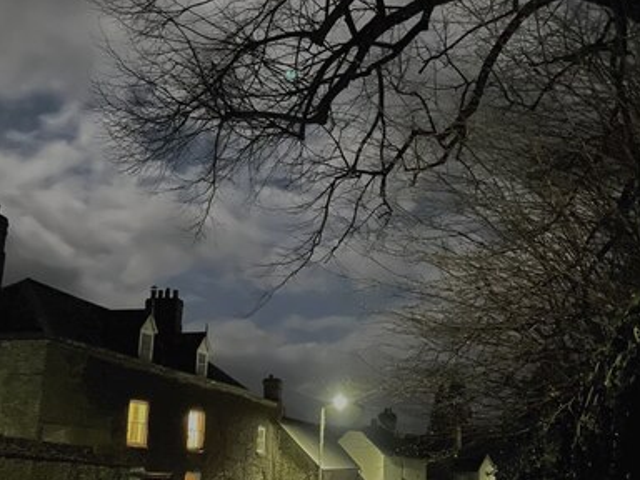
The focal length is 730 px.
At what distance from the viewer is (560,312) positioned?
5428 mm

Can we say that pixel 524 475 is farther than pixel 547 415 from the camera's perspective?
Yes

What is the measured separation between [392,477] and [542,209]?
55.9 m

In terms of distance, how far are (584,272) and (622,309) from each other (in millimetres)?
380

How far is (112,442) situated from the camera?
27.3 meters

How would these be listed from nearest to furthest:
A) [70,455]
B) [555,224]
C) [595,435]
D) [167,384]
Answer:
[595,435], [555,224], [70,455], [167,384]

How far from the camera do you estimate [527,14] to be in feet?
17.8

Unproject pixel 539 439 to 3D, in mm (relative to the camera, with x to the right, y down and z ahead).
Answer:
(2270, 2064, 7570)

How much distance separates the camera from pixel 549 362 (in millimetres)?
6177

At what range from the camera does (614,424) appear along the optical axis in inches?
156

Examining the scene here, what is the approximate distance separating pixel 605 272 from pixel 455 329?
130cm

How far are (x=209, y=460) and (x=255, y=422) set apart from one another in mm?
5548

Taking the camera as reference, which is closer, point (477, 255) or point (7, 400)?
point (477, 255)

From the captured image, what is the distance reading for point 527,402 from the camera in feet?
21.4

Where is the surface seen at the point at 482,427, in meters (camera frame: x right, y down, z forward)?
(1.73, 1.99, 7.76)

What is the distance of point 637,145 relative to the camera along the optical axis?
14.5ft

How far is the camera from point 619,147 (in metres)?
4.57

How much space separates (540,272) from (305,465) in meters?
39.1

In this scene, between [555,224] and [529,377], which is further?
[529,377]

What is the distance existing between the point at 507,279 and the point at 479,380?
54.5 inches

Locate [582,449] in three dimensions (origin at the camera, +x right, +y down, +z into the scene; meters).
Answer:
(1.69, 1.35, 4.72)

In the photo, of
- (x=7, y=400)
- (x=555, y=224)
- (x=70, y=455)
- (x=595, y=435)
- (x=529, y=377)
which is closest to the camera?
(x=595, y=435)

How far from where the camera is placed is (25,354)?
25.3 metres
